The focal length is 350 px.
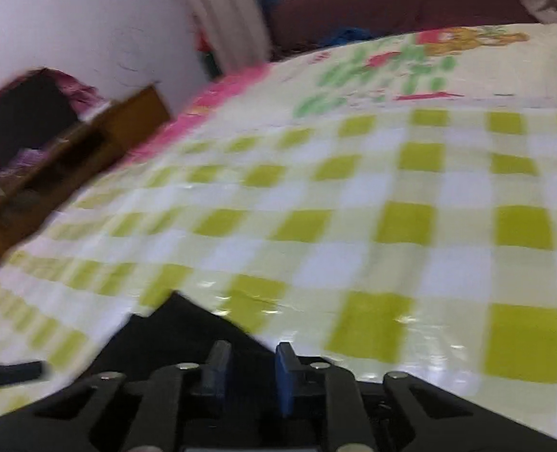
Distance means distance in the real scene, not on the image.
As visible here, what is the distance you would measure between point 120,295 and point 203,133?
515 millimetres

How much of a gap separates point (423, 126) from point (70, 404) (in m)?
0.47

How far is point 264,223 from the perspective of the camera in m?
0.40

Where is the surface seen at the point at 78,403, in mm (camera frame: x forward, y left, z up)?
(66, 45, -40)

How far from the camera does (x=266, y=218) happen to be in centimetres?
40.6

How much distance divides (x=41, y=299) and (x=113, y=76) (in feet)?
6.04

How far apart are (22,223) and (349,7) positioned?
2022 millimetres

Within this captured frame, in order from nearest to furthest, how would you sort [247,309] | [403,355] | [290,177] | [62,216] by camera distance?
[403,355] → [247,309] → [290,177] → [62,216]

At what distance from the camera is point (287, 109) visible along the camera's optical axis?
715 millimetres

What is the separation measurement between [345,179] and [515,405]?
305 millimetres

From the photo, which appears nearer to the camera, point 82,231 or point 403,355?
point 403,355

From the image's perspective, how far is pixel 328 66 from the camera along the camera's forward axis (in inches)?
37.02

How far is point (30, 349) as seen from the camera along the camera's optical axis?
404mm

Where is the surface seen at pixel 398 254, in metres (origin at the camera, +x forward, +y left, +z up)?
(0.279, -0.097, -0.021)

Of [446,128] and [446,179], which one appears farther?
[446,128]

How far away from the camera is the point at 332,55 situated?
1.04 m

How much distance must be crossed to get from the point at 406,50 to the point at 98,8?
194.6 cm

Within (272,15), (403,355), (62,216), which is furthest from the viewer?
(272,15)

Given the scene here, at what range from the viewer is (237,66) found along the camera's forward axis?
2.29m

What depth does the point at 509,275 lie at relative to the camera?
0.709 ft

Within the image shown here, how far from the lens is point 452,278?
0.24 metres

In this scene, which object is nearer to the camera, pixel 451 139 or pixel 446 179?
pixel 446 179

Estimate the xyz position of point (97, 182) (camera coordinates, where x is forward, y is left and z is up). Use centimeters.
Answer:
(98.4, 53.9, 14.2)
